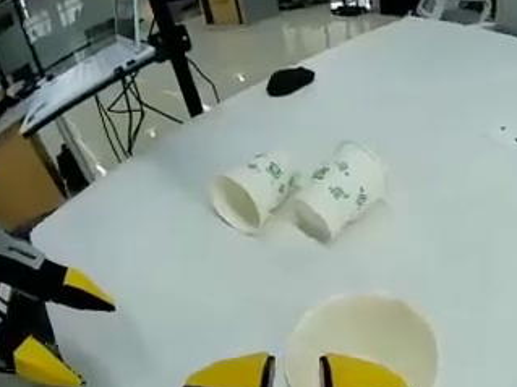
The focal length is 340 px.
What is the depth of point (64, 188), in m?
1.686
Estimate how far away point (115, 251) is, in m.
0.377
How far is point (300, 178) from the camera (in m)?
0.422
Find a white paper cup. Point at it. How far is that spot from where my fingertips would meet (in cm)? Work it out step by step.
Where the fingertips would meet: pixel (322, 325), depth ≈ 12.8 cm
White paper cup: pixel (250, 191), depth ≈ 32.7 cm
Forward = object depth - fingertip depth = 32.7 - 12.8 = 19.9 cm
Right of the fingertips ≈ -5.4 cm
Down from the fingertips ≈ -5.0 cm
Distance = √(forward² + right² + down²) = √(19.9² + (-5.4)² + (-5.0)²) = 21.2 cm
